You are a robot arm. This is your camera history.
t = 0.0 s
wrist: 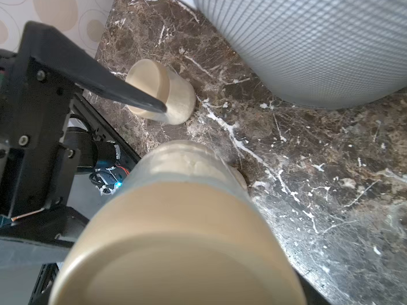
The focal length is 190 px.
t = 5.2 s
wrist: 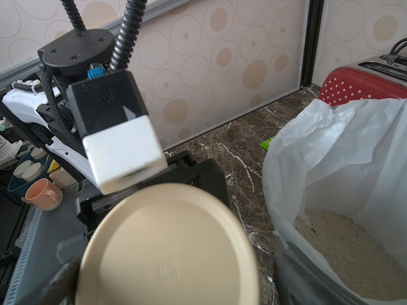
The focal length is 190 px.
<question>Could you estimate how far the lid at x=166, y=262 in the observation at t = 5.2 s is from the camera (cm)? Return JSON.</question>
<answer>{"estimate_cm": 8}</answer>
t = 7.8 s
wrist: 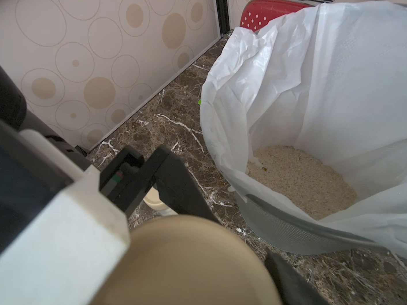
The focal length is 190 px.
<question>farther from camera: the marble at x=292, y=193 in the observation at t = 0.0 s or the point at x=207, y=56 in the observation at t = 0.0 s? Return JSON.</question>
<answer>{"estimate": "point at x=207, y=56 in the observation at t = 0.0 s"}</answer>
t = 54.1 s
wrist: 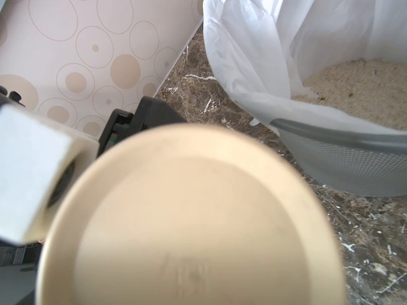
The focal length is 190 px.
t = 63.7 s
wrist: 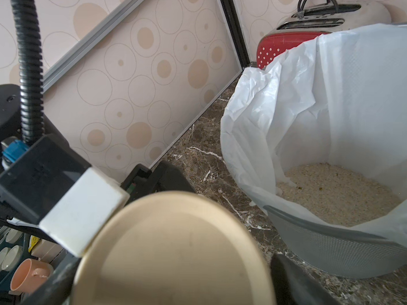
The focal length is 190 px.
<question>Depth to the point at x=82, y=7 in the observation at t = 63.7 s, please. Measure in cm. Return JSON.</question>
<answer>{"estimate_cm": 49}</answer>
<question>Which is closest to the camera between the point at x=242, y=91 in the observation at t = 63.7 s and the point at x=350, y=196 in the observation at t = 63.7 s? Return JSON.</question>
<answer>{"estimate": "point at x=242, y=91 in the observation at t = 63.7 s"}</answer>
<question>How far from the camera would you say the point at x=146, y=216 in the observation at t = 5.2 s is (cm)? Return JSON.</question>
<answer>{"estimate_cm": 9}</answer>
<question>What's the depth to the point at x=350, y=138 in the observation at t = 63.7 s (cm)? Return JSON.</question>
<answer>{"estimate_cm": 39}</answer>
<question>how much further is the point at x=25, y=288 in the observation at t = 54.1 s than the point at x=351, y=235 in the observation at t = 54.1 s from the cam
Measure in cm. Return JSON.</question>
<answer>{"estimate_cm": 158}</answer>
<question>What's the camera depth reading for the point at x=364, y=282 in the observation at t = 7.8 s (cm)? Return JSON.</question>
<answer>{"estimate_cm": 35}</answer>
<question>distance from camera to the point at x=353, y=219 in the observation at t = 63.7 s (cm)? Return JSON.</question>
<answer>{"estimate_cm": 38}</answer>
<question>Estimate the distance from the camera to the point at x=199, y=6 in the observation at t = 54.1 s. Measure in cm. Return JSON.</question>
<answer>{"estimate_cm": 69}</answer>
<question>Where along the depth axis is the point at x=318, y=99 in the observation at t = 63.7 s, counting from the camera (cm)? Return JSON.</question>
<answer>{"estimate_cm": 34}</answer>
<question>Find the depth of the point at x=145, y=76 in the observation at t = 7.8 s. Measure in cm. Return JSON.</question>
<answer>{"estimate_cm": 71}</answer>
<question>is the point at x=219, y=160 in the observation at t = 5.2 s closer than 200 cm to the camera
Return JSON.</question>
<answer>{"estimate": true}</answer>
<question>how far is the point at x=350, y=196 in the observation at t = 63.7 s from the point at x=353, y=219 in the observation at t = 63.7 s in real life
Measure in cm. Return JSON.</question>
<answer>{"estimate_cm": 4}</answer>
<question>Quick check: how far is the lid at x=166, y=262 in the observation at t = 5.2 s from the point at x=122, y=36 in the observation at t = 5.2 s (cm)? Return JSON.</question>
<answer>{"estimate_cm": 11}</answer>
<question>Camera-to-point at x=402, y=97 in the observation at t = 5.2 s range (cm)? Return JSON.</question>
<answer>{"estimate_cm": 44}</answer>
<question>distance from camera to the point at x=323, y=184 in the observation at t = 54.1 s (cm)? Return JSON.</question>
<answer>{"estimate_cm": 35}</answer>
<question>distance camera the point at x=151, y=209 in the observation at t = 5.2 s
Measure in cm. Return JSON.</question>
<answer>{"estimate_cm": 9}</answer>
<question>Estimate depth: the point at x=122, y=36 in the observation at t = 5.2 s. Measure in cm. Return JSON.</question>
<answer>{"estimate_cm": 10}</answer>
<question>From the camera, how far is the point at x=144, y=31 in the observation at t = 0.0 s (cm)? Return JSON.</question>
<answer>{"estimate_cm": 45}</answer>
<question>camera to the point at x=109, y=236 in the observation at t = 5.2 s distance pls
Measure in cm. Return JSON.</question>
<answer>{"estimate_cm": 8}</answer>
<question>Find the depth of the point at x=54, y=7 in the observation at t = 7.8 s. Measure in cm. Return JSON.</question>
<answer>{"estimate_cm": 44}</answer>
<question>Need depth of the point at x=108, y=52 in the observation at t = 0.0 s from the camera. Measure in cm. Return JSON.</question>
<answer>{"estimate_cm": 51}</answer>
